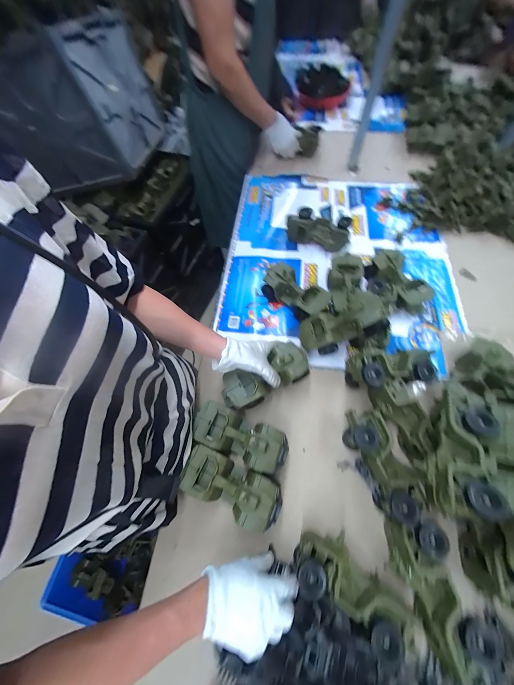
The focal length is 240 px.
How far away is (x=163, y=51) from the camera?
144.1cm

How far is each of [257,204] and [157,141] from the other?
0.508 metres

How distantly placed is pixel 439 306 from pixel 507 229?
330mm

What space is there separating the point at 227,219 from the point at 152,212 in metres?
0.339

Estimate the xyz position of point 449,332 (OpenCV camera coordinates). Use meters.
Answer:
(0.468, -0.024, 0.579)

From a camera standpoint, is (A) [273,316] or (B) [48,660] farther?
(A) [273,316]

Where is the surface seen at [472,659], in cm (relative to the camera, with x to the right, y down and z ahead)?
(28.6, 42.1, 31.5)

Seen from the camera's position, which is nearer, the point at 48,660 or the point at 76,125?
the point at 48,660

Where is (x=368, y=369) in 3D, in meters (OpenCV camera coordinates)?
(0.216, 0.052, 0.462)

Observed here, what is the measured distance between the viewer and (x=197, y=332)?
41.6 centimetres

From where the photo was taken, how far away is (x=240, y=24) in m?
0.604

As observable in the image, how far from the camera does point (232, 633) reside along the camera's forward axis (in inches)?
12.11

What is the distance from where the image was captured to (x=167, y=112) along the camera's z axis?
4.628ft

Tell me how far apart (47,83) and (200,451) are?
105.3 cm

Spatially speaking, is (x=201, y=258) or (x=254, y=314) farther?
(x=201, y=258)

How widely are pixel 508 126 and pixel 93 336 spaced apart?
1.392m

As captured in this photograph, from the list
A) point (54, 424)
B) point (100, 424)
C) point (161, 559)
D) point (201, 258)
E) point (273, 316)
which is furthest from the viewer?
point (201, 258)

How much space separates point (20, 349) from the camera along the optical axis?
154 mm

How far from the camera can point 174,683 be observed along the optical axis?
434mm

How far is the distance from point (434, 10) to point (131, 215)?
1711 millimetres

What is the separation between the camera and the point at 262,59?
0.716 metres

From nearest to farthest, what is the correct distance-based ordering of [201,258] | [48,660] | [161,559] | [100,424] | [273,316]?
[100,424], [48,660], [161,559], [273,316], [201,258]

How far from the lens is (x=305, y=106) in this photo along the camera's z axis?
1018mm
